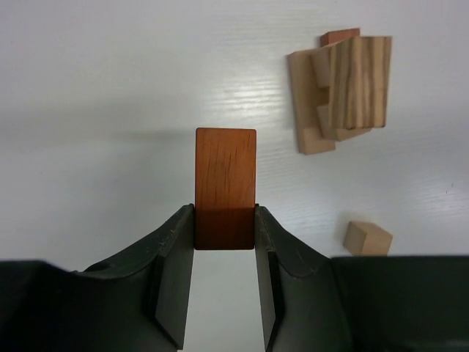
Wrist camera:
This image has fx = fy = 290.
With a barrier placed midway between the tan cube located at (365, 238) and the smooth reddish-brown rectangular wood block located at (225, 150), which side of it in the image, left or right, would the arm reach to grab the smooth reddish-brown rectangular wood block located at (225, 150)?
Left
Which way could the smooth reddish-brown rectangular wood block located at (225, 150) slide in the image and risk hitting the tan cube located at (365, 238), left or right?
Right
If a sonar at the camera pinged, whose echo would come back last, the smooth reddish-brown rectangular wood block located at (225, 150) or the tan cube located at (365, 238)?
The tan cube
Moving straight at a fixed speed, which of the smooth reddish-brown rectangular wood block located at (225, 150) or the tan cube located at (365, 238) would take the camera fewer seconds to touch?
The smooth reddish-brown rectangular wood block
